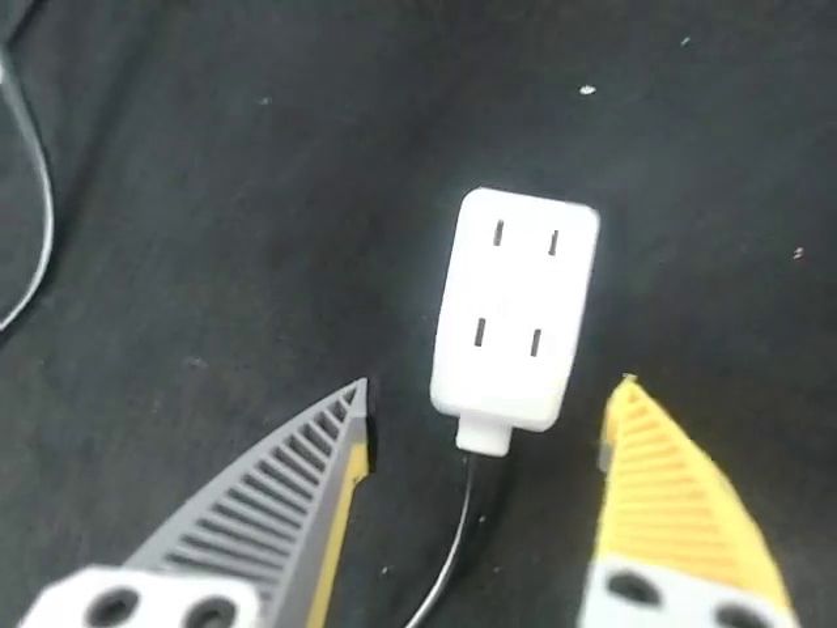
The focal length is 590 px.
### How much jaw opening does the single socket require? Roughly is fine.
From the image, the width of the single socket is estimated at 1 inch.

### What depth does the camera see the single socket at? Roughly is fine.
The single socket lies at roughly 5 inches from the camera.

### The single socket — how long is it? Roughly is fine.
The span of the single socket along its longest direction is 2 inches.

